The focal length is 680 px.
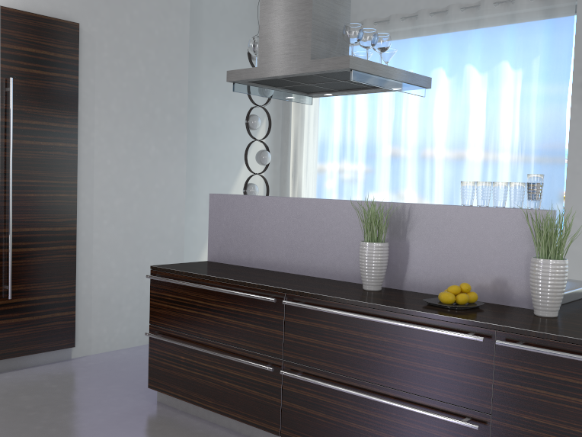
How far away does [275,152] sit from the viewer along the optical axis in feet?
26.2

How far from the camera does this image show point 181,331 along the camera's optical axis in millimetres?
3921

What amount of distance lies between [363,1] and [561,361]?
5.52 meters

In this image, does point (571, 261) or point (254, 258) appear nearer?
point (254, 258)

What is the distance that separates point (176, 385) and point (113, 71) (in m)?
2.57

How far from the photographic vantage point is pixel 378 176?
23.3 ft

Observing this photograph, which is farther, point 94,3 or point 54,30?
point 94,3

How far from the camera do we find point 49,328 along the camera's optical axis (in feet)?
15.9

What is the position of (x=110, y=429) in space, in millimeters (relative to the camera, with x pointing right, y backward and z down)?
(-995, -3663, 1161)

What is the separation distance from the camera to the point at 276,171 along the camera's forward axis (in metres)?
8.02

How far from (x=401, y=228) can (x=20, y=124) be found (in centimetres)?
276

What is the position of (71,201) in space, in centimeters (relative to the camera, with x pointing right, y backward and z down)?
(-162, -493, -12)

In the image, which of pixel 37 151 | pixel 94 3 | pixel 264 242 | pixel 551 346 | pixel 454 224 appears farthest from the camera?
pixel 94 3

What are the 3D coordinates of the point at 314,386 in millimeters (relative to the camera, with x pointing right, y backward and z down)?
(116, -3277, 815)

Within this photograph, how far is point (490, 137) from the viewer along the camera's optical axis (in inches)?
247

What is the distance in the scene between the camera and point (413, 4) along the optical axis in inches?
270

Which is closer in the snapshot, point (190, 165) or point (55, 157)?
point (55, 157)

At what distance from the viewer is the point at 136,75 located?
5.39 meters

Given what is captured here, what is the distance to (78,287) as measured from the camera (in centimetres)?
509

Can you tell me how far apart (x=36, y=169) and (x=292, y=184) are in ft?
11.7

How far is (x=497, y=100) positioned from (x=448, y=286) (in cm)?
343

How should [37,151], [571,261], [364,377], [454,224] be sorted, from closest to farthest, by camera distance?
[364,377]
[454,224]
[37,151]
[571,261]

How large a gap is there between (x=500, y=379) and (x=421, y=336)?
14.5 inches
